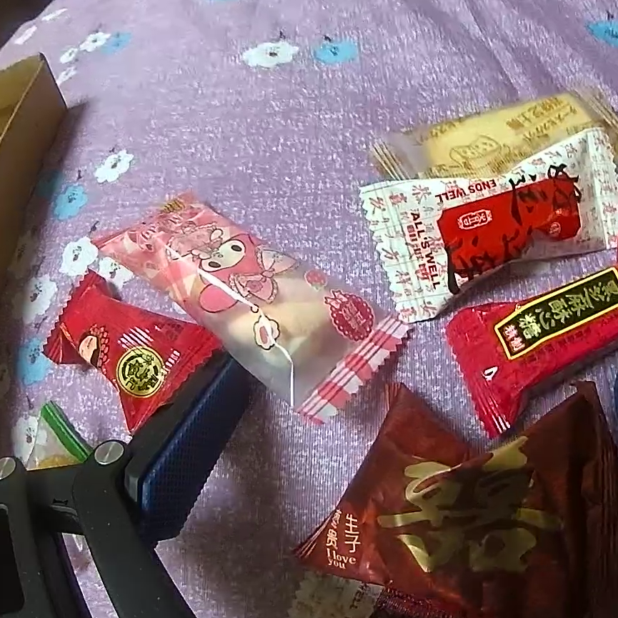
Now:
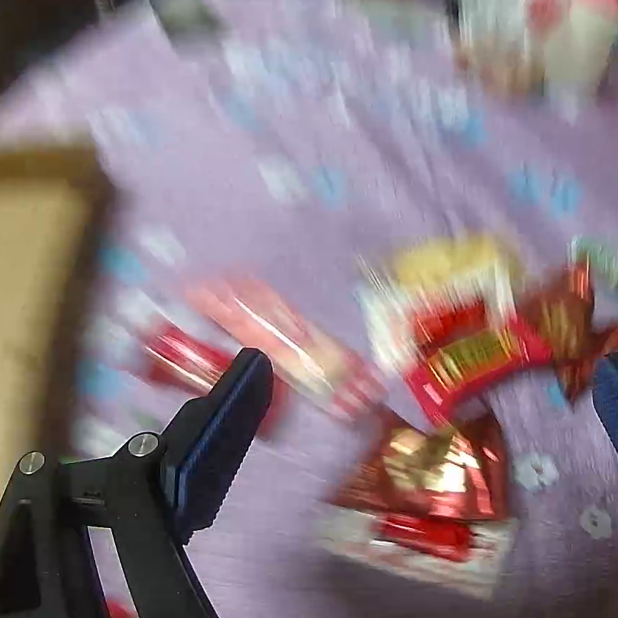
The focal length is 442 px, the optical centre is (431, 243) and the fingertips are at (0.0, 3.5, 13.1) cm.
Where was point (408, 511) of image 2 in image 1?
[432, 597]
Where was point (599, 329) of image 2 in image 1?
out of view
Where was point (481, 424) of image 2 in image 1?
[571, 426]
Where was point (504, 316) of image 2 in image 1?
[607, 218]
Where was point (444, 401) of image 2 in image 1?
[508, 381]
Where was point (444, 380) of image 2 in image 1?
[508, 347]
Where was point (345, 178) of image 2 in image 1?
[357, 43]
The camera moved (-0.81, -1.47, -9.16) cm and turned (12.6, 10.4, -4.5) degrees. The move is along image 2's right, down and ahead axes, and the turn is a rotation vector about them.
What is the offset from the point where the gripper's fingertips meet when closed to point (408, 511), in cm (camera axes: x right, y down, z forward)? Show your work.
Same point in image 1: (432, 597)
Lens distortion: too large to triangulate
Depth: about 14.3 cm
Right of the camera: about -0.9 cm
Down from the camera: about 10.0 cm
From the fingertips = (right, down, depth) - fingertips = (-0.9, 10.0, 14.3) - (0.0, 3.5, 13.1) = (-0.9, 6.5, 1.2) cm
Between the fingers? no
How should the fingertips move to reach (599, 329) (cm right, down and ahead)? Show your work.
Same point in image 1: out of view, so can't triangulate
Depth: about 20.2 cm
Right of the camera: about 8.2 cm
Down from the camera: about 4.2 cm
From the fingertips = (right, down, depth) - fingertips = (8.2, 4.2, 20.2) - (0.0, 3.5, 13.1) = (8.2, 0.7, 7.1) cm
Between the fingers? no
